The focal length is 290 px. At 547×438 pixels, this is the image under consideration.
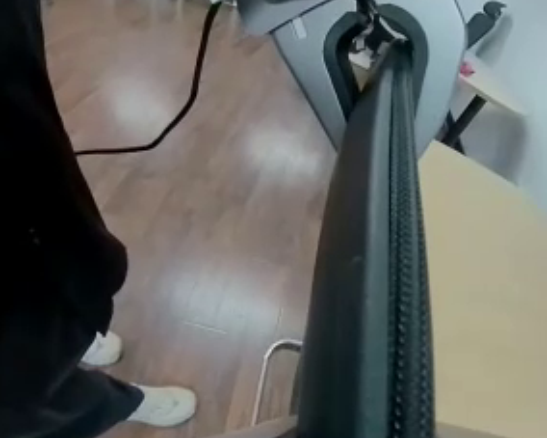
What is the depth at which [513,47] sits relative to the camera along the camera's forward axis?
1706 mm

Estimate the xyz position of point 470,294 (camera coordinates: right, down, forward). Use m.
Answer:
(0.267, 0.098, 0.325)

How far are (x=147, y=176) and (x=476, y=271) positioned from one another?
137.2 centimetres

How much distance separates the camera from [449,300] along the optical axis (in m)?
0.312

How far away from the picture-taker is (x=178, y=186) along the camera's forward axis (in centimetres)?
136.9

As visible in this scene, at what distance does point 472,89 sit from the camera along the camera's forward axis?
3.557 feet

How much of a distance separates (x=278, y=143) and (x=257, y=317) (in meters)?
1.022

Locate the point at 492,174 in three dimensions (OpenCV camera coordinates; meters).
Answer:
(0.497, -0.126, 0.557)

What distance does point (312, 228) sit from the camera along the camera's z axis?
1353mm

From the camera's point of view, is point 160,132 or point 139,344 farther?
point 160,132

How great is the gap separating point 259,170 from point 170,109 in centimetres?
68.0

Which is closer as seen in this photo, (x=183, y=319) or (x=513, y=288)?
(x=513, y=288)

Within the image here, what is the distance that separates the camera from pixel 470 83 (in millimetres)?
1074

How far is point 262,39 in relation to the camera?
265.9cm

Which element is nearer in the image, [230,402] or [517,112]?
[230,402]

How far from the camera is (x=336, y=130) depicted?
0.164 metres

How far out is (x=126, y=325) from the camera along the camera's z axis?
959 mm

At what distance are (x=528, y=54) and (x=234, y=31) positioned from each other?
97.52 inches

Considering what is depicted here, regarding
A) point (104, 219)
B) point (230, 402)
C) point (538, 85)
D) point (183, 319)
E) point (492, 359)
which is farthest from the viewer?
point (538, 85)

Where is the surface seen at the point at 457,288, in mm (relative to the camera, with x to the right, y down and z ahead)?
(244, 88, 327)

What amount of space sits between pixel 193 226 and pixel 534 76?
2.269 m

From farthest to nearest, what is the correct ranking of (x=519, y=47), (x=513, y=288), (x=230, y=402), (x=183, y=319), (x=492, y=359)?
(x=519, y=47) > (x=183, y=319) > (x=230, y=402) > (x=513, y=288) > (x=492, y=359)

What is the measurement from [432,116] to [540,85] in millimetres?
2137
